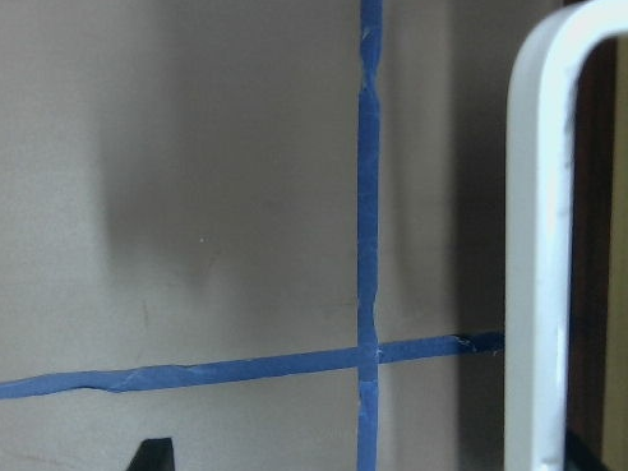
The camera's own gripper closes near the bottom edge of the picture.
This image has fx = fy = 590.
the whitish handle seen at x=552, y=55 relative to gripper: right by 4.8 cm; up by 10.3 cm; back by 0.3 cm
